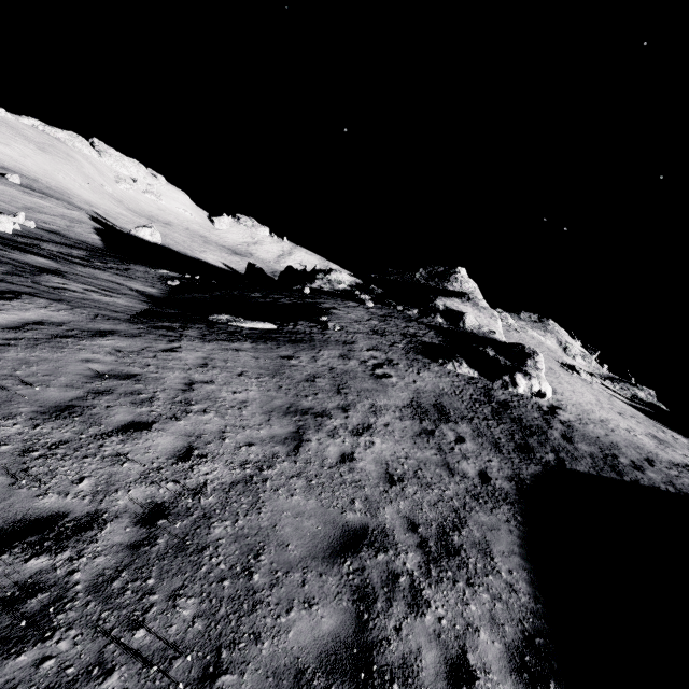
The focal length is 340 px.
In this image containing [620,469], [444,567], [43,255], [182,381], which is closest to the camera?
[444,567]

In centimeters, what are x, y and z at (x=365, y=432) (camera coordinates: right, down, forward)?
(55, 231, 906)

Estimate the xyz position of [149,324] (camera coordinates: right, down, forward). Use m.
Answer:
(-6.26, -0.64, 11.03)

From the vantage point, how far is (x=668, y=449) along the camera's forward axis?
63.3 feet

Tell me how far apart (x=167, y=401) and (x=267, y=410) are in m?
2.23

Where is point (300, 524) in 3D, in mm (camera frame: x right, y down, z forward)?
(-657, 2717, 5191)

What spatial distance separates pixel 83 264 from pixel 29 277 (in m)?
7.53

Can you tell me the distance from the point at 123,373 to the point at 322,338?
10.3 metres

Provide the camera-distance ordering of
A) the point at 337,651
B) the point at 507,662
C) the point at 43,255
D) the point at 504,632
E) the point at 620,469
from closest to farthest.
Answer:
the point at 337,651, the point at 507,662, the point at 504,632, the point at 620,469, the point at 43,255

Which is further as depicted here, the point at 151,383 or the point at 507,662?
the point at 151,383

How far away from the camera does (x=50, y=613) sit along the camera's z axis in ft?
10.6

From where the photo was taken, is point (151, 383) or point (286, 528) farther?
point (151, 383)

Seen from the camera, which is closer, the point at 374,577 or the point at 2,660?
the point at 2,660

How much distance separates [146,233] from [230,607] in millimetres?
59561

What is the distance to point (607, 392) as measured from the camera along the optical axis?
35906mm

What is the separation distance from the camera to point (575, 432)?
617 inches

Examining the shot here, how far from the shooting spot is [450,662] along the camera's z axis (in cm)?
394

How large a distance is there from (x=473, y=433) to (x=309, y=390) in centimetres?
589

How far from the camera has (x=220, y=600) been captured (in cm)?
378

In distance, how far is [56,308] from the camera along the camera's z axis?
9562 millimetres

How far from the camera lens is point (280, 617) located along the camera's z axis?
378 cm

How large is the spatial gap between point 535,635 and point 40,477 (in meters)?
6.96

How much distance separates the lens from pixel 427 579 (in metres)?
5.03
